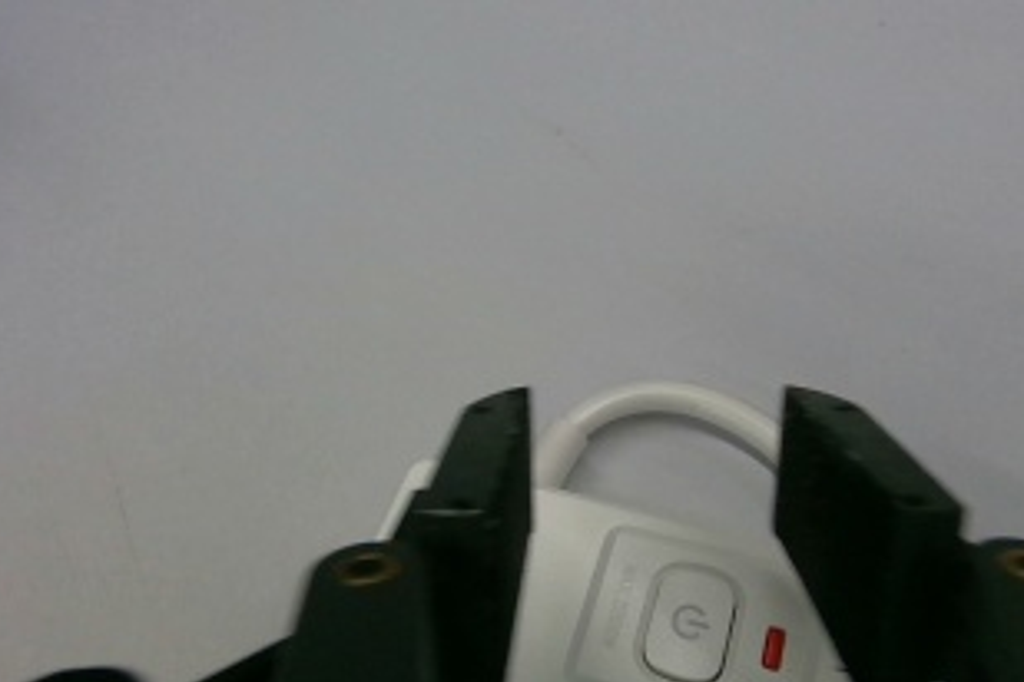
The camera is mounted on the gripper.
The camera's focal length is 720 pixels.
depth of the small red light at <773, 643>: 11.3 cm
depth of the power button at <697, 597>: 11.9 cm
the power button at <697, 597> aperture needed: 1.3 cm
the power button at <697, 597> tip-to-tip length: 1.8 cm
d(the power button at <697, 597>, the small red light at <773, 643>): 1.4 cm
